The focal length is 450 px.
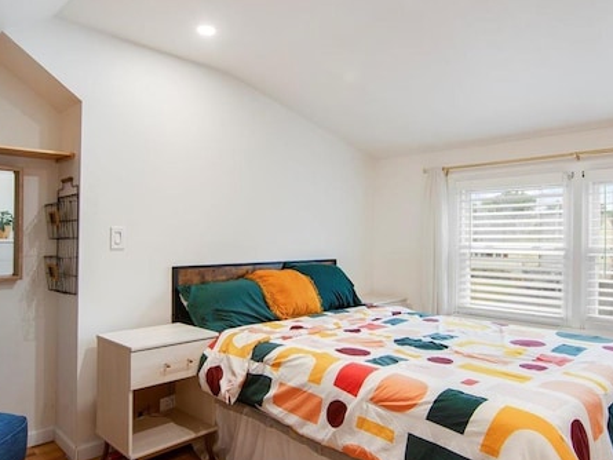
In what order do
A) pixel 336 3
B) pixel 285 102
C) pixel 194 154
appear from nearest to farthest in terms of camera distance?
pixel 336 3 → pixel 194 154 → pixel 285 102

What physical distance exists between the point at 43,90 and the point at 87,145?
0.44 m

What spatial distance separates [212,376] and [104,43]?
198 cm

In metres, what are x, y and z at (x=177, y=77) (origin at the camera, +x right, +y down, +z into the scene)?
(-0.84, -0.98, 2.90)

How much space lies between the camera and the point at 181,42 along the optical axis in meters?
2.70

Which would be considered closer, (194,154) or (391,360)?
(391,360)

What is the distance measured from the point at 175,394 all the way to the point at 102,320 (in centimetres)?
68

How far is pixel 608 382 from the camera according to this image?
73.4 inches

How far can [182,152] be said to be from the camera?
2.92 meters

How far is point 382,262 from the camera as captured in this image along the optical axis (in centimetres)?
446

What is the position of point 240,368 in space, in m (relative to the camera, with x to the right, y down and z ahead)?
(-0.33, 0.68, 2.19)

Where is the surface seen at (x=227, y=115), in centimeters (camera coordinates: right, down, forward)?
(-57, -81, 321)

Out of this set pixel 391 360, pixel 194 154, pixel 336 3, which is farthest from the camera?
pixel 194 154

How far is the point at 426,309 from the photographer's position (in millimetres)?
3999

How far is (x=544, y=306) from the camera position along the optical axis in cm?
360

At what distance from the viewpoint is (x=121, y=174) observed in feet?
8.55

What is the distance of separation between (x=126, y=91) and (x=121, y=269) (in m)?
1.06

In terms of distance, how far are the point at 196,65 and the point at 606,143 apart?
284cm

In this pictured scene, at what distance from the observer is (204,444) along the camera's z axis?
2502 millimetres

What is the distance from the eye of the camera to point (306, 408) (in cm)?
190

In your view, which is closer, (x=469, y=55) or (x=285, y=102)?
(x=469, y=55)

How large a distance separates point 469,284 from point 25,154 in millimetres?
3447

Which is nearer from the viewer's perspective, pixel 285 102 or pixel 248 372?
pixel 248 372
